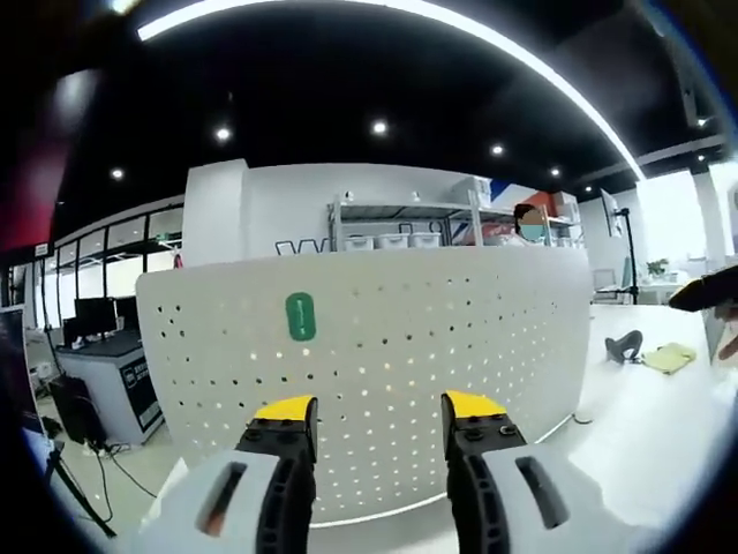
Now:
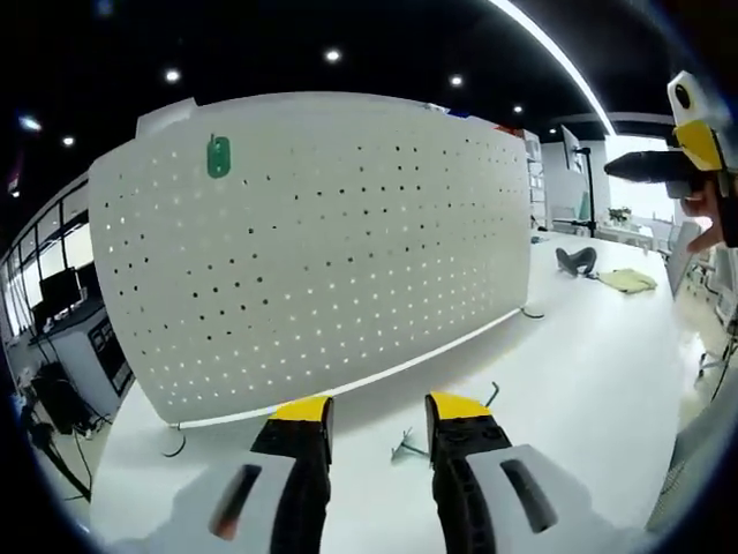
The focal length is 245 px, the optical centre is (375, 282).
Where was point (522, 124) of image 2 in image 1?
[560, 186]
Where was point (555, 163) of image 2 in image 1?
[594, 224]
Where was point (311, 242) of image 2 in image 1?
[401, 405]
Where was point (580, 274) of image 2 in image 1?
[626, 359]
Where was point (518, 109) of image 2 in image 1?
[555, 172]
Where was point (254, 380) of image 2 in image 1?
[327, 505]
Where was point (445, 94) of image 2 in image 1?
[486, 163]
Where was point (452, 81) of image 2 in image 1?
[492, 150]
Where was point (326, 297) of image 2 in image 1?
[409, 446]
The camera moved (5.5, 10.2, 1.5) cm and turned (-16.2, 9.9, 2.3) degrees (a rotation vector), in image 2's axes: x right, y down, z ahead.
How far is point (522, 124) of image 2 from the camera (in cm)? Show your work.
Match in image 1: (560, 186)
Lens distortion: too large to triangulate
Depth by eye ≈ 343.4 cm
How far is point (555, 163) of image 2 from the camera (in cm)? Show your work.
Match in image 1: (594, 224)
Lens distortion: too large to triangulate
Depth by eye ≈ 398.5 cm
